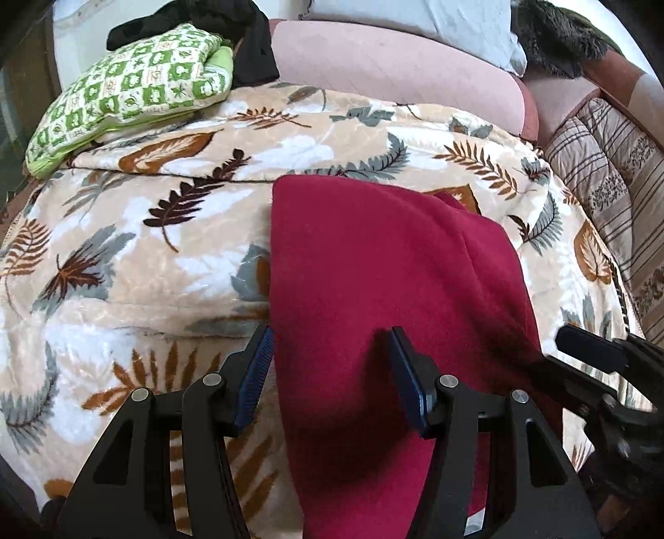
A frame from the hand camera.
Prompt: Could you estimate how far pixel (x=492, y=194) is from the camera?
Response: around 317 millimeters

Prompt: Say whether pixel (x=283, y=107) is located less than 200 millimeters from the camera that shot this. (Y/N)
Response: N

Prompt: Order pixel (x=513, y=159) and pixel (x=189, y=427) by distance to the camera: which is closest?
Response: pixel (x=189, y=427)

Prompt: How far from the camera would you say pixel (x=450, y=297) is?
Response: around 136 millimeters

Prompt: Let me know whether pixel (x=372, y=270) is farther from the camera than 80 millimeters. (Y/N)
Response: Y

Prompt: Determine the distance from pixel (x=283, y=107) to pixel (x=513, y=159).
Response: around 490 millimeters

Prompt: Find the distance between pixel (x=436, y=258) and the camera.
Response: around 146 millimeters

